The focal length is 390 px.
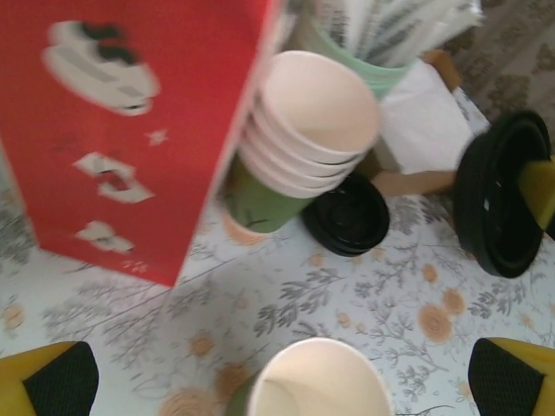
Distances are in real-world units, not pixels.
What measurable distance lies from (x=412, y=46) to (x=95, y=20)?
10.00 inches

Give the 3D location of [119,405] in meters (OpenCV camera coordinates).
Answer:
(-0.111, 0.139, 0.264)

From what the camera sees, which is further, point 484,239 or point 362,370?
point 362,370

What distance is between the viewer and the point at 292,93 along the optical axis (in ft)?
0.911

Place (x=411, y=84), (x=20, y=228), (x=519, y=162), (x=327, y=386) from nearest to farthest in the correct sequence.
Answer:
(x=519, y=162) < (x=327, y=386) < (x=20, y=228) < (x=411, y=84)

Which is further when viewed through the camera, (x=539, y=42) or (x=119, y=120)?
(x=539, y=42)

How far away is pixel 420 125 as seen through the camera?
0.485 meters

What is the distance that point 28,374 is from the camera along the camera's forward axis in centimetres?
7.3

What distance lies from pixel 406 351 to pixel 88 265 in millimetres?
296

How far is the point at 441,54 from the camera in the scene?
0.562 metres

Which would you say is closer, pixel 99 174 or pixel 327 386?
pixel 99 174

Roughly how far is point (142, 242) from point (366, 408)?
175 mm

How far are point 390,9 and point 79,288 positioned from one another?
34.6 cm

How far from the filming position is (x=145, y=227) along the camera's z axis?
23.4 cm

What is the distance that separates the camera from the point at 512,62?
2.091 ft

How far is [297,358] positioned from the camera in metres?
0.241

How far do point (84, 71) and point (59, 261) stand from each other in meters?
0.202

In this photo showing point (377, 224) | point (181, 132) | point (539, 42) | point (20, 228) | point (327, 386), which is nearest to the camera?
point (181, 132)

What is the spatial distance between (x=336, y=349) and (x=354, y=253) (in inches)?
6.17

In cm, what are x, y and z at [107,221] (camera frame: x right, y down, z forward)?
(-10.5, 0.9, 23.7)

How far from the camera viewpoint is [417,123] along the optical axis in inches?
19.09

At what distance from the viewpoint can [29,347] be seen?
26.1 centimetres

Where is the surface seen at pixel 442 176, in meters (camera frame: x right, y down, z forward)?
(0.192, -0.037, 0.448)
